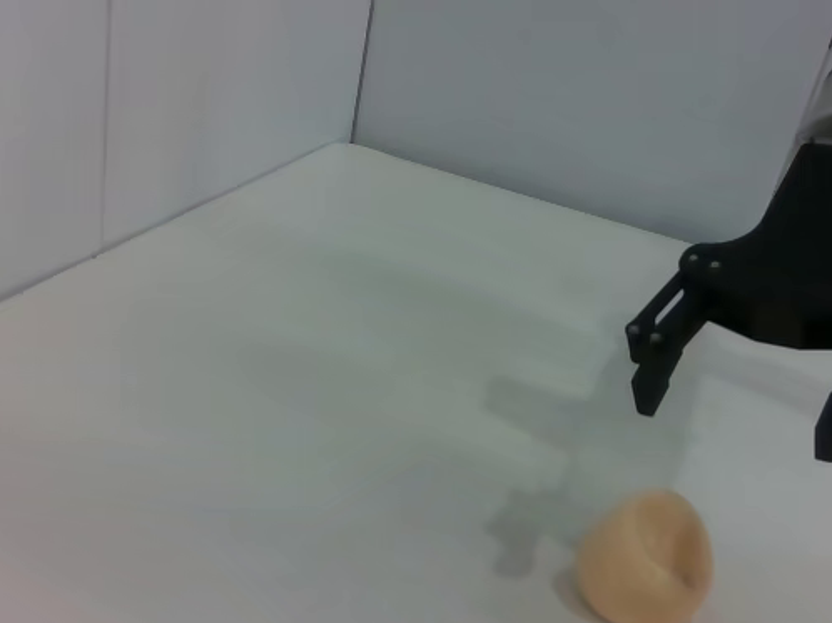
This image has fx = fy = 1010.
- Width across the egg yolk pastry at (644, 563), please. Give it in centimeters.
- around 6.1 centimeters
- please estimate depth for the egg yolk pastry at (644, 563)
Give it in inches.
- around 16.9 inches
